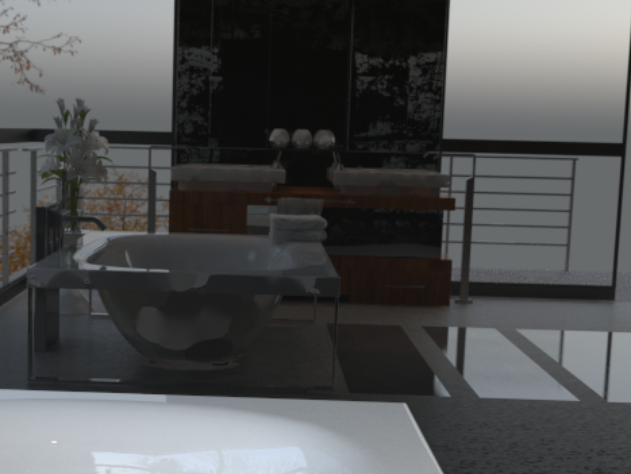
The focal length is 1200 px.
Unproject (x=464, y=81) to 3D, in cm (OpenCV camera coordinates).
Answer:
(46, -48, 384)

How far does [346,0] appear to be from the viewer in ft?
12.5

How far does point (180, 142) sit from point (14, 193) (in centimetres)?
56

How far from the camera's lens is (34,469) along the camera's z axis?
8.16ft

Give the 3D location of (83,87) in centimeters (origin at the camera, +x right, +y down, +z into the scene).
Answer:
(-74, -48, 379)

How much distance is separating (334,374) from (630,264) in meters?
1.00

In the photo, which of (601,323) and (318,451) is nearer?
(318,451)

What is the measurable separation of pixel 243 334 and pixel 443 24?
45.6 inches

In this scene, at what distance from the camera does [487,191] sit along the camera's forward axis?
3.87 metres

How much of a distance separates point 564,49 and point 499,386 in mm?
1084

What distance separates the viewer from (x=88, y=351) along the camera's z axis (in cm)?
386

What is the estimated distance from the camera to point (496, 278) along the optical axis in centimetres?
390

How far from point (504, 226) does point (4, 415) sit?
6.26 feet

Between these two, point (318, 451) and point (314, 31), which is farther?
point (314, 31)

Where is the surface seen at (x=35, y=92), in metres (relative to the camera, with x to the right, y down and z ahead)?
(-0.89, -0.46, 3.78)

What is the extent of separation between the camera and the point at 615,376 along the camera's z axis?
3.95m

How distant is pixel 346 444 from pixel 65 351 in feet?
5.76

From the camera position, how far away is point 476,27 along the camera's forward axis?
3.83 metres

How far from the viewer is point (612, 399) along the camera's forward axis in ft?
13.0

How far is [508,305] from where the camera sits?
3.91 metres
